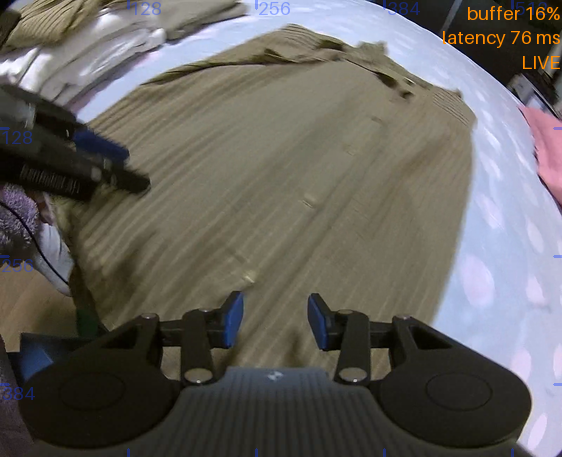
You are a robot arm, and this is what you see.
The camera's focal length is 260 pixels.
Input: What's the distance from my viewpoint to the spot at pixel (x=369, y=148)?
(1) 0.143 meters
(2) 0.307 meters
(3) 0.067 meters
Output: 2
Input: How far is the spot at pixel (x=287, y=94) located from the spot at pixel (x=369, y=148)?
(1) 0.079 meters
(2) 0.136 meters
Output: 2
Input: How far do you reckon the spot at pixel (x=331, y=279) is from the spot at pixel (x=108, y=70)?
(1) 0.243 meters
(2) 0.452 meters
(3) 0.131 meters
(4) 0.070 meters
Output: 2
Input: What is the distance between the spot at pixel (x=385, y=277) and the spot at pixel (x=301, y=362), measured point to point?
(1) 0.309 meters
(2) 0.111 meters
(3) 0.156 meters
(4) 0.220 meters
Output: 2
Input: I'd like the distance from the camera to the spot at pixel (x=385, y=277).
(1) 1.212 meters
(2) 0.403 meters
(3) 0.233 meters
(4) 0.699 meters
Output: 3
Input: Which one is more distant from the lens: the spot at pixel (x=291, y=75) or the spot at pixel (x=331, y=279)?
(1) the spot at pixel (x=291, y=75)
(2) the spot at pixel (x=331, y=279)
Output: 1
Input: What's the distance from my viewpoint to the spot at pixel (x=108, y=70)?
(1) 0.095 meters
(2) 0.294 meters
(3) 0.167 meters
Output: 2
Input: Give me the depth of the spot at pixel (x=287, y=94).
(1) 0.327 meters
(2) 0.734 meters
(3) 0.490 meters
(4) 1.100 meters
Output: 1
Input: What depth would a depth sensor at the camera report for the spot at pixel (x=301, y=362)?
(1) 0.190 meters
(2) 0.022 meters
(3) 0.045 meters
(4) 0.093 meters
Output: 1
